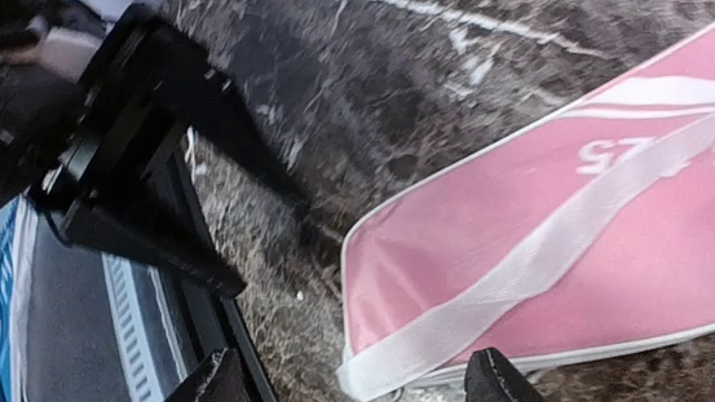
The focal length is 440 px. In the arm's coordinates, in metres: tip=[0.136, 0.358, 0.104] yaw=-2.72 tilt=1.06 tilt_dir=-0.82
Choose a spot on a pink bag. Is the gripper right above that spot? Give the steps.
Pink bag: at (610, 230)
Where the gripper would land: (457, 371)
Gap right in the picture: about 0.066 m
Gap up in the picture: about 0.044 m
Picture right, in the arm's axes = (cos(yaw), sin(yaw)) = (cos(-2.72), sin(-2.72)) = (-0.912, -0.409)
Picture up, in the arm's axes = (-sin(yaw), cos(yaw)) = (0.409, -0.912)
Move = gap right * picture right + gap up * picture up = 0.066 * (-0.912, -0.409) + 0.044 * (0.409, -0.912) = (-0.042, -0.067) m
New position = tip + move = (0.136, 0.358) + (-0.042, -0.067) = (0.094, 0.291) m
Distance to move = sqrt((-0.042)^2 + (-0.067)^2) = 0.079 m
Lined up (within 0.02 m)? 0.079 >= 0.02, so no
